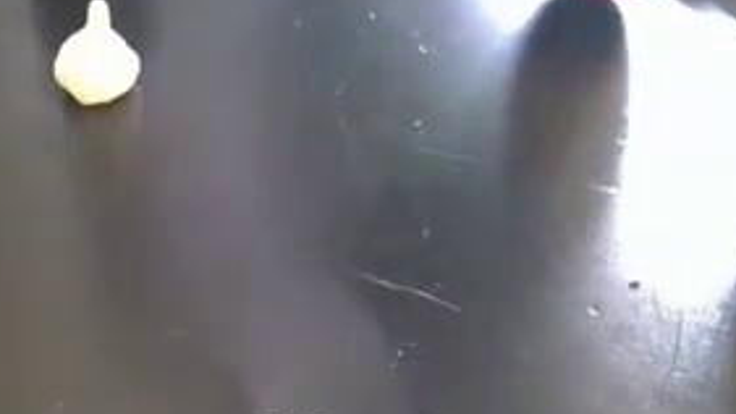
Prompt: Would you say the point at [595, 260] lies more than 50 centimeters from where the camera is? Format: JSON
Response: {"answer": false}

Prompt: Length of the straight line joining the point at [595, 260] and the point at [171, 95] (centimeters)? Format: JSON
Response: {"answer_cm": 19.4}

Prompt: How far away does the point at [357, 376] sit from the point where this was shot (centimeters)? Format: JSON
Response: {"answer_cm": 26.7}

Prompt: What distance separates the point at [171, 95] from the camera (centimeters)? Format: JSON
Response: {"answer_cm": 38.6}

